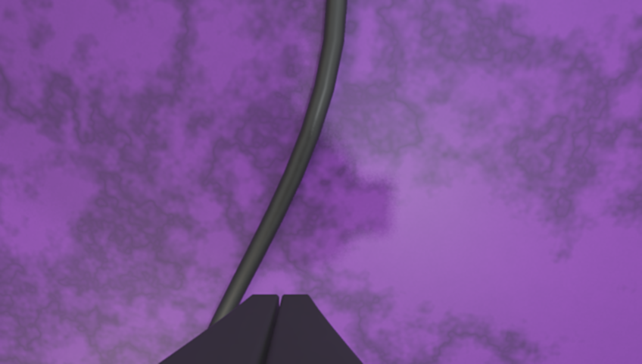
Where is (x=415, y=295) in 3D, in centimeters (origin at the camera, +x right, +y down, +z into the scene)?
(3.3, 4.0, 12.7)

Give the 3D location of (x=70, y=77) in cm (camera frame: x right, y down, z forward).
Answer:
(-8.0, -3.3, 11.5)

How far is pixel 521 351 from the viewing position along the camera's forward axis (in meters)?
0.131

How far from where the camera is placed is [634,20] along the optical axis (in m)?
0.107

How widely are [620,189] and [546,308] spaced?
1.84 inches

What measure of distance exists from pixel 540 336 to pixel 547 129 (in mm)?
74

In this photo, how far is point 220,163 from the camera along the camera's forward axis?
120 mm

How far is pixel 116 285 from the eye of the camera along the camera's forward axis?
0.426ft

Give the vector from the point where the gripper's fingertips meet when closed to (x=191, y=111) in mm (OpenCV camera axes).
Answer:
(-32, -53, 26)

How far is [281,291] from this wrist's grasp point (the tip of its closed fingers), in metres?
0.039

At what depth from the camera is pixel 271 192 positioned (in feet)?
0.397

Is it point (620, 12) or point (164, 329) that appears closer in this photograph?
point (620, 12)

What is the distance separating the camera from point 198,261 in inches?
5.00

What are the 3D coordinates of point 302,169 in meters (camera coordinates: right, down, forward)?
(-0.006, -0.004, 0.113)

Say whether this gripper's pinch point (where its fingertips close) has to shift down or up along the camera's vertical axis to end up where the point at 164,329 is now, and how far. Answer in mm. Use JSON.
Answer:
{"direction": "down", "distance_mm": 24}

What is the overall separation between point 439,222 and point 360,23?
0.069 metres

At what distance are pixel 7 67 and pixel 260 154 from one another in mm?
84

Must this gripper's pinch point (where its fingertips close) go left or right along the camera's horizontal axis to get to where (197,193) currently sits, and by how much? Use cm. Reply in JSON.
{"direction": "left", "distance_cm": 3.2}

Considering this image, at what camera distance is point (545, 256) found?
12.3cm

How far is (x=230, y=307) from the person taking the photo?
0.123 metres

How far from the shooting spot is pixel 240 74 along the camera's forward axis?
0.113 meters

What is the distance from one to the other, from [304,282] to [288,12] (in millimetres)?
89

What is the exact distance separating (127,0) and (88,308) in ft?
0.350
